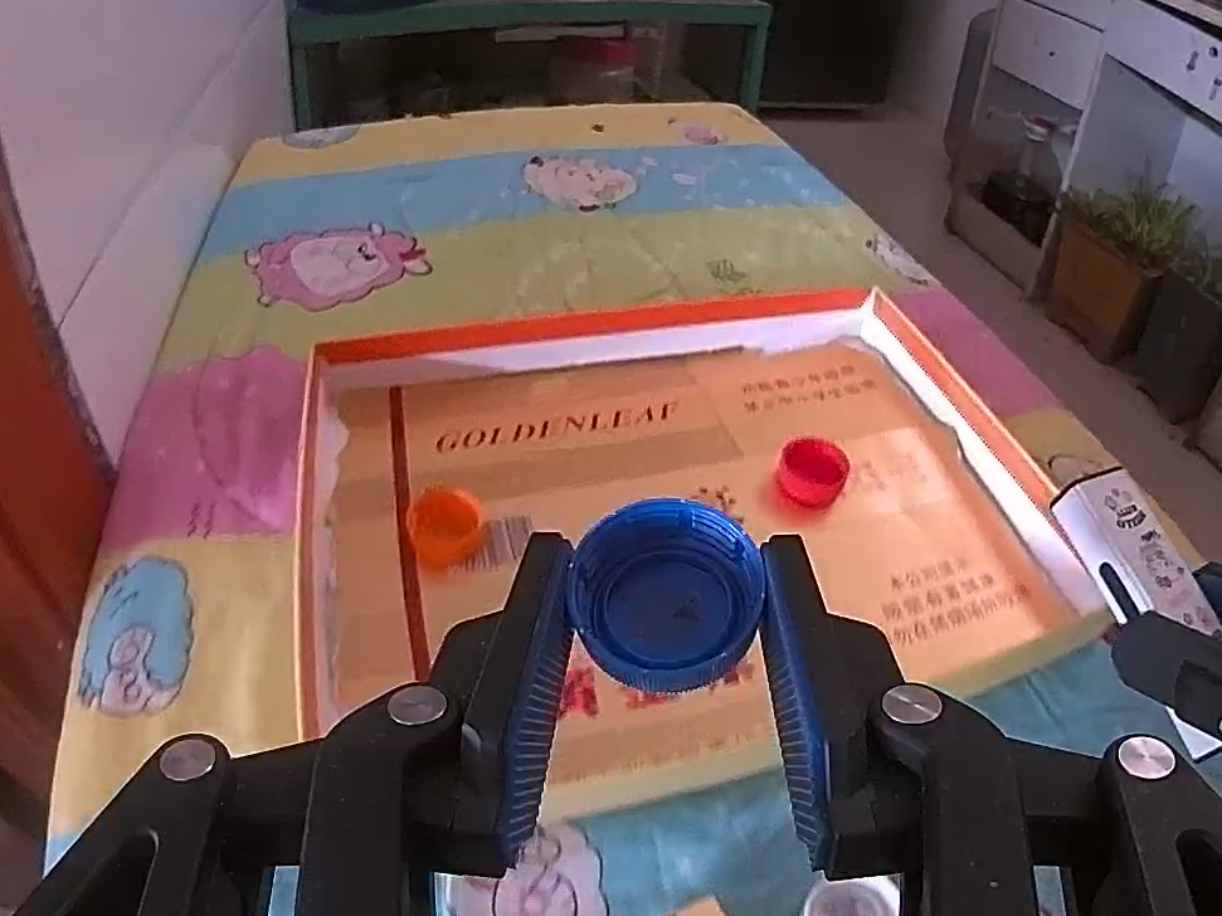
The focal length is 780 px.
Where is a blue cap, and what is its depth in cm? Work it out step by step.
Location: (668, 585)
Opposite edges: (668, 498), (668, 692)
Size in the image = 692 − 498 = 194 px
True size ≈ 3.1 cm
Depth = focal length × true size / size in the image = 780 × 3.1 / 194 = 12.5 cm
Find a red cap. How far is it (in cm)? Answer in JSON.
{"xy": [814, 467], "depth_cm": 33.7}
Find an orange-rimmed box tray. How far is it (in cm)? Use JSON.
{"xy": [556, 422], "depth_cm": 35.6}
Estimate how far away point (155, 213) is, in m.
0.403
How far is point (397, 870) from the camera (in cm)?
5.5
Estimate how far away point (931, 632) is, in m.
0.279
